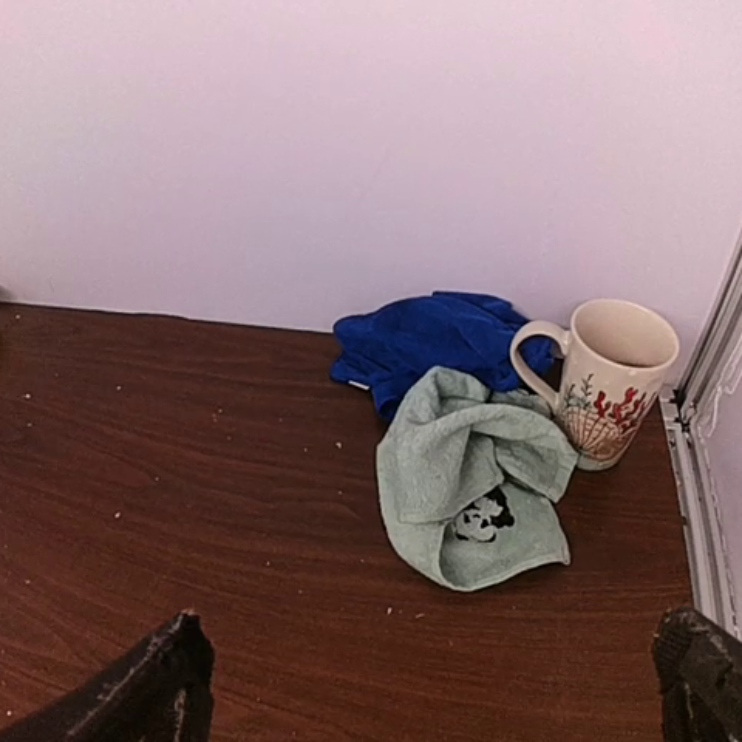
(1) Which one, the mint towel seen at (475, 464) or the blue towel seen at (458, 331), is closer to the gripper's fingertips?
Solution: the mint towel
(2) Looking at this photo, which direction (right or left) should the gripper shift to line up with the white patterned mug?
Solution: right
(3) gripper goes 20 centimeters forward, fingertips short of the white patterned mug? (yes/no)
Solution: yes
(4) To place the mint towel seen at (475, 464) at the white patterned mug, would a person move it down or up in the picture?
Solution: up
